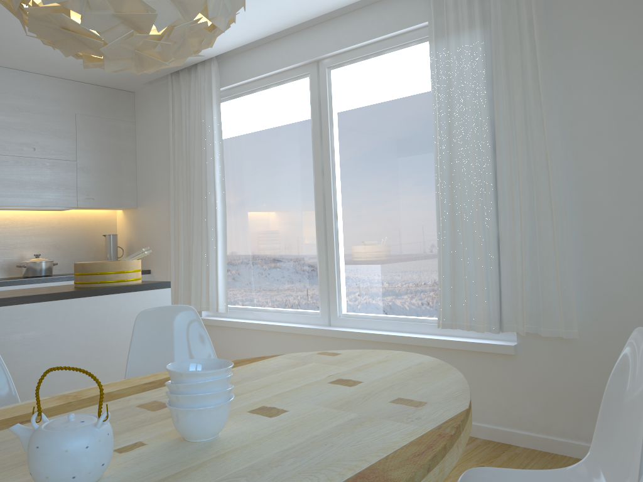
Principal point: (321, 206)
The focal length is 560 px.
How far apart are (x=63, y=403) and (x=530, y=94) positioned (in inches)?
101

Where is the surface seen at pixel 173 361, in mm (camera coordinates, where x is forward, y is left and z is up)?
(2371, 631, -663)

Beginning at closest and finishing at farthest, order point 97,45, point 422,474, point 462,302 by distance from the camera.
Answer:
point 422,474 < point 97,45 < point 462,302

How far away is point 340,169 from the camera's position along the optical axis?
12.9 feet

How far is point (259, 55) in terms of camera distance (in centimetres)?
437

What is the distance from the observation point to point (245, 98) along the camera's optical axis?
4597mm

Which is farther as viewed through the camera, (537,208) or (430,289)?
(430,289)

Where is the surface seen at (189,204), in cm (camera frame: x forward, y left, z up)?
(474, 112, 1)

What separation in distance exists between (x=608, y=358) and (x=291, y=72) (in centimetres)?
283

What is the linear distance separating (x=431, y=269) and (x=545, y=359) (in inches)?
33.0

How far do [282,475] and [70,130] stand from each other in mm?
4671

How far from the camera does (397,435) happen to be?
3.94 ft

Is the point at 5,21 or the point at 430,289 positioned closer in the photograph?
the point at 430,289

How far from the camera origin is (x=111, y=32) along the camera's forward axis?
1221 mm

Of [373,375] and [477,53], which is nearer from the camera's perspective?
[373,375]

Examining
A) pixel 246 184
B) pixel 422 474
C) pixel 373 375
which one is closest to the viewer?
pixel 422 474

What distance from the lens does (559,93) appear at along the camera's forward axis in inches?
114

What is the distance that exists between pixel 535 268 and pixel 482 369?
69cm

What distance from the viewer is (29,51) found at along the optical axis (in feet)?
14.0

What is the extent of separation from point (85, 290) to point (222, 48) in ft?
7.51

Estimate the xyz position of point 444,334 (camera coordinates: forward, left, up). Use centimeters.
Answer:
(336, -74, -78)

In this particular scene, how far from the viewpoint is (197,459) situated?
111cm

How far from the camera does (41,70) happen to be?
4.73 meters
